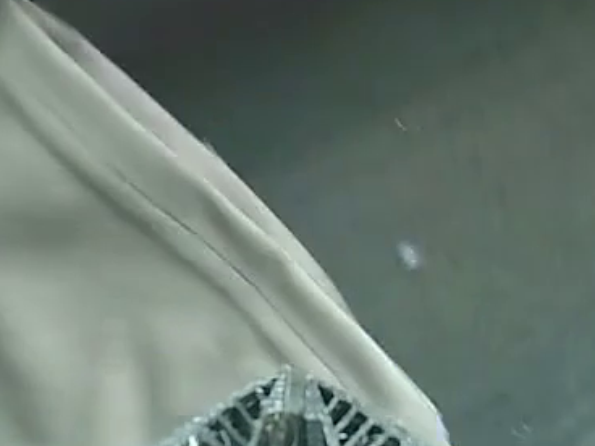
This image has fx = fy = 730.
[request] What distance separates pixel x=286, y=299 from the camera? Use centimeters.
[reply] About 19.1cm
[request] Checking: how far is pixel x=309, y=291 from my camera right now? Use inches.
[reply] About 7.5in
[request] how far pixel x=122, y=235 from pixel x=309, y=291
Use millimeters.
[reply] About 59mm
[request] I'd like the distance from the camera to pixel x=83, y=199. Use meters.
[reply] About 0.238m
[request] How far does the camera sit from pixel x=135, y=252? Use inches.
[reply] About 8.1in
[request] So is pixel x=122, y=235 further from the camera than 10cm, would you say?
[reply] Yes
